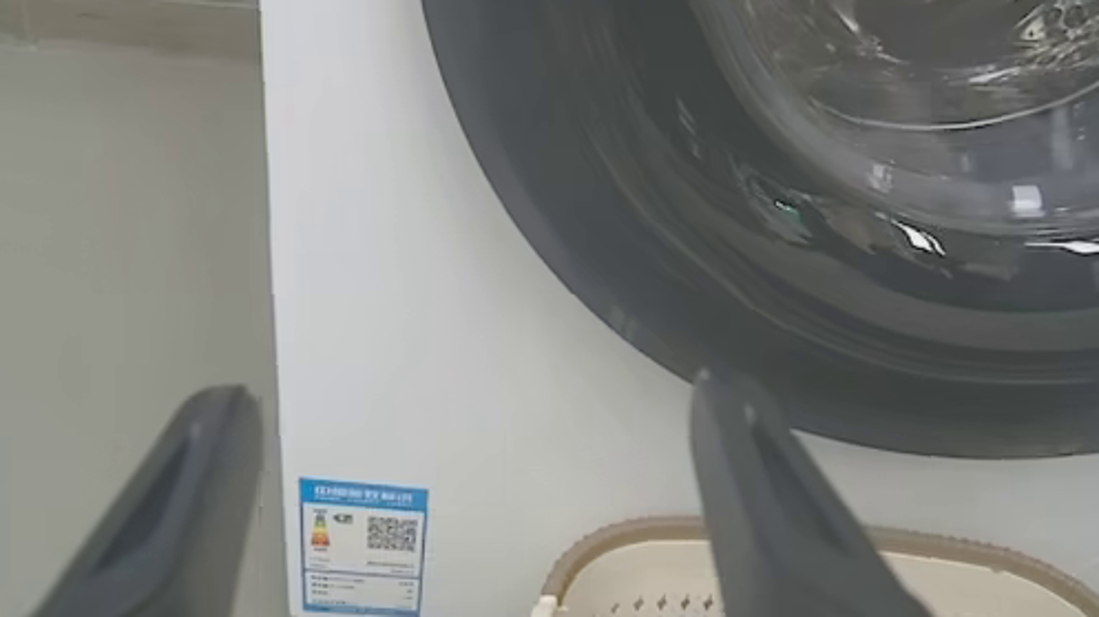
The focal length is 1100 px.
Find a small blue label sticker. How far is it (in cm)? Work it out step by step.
Location: (363, 520)
Opposite edges: (301, 545), (422, 551)
Span in pixels = sqrt((422 - 301)^2 + (551 - 545)^2) = 121 px
Physical span ≈ 6.2 cm
Distance = focal length * physical span / span in pixels = 1100 * 6.2 / 121 = 56.4 cm
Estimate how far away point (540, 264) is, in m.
0.467
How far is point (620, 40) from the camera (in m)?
0.400
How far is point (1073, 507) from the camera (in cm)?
56.0
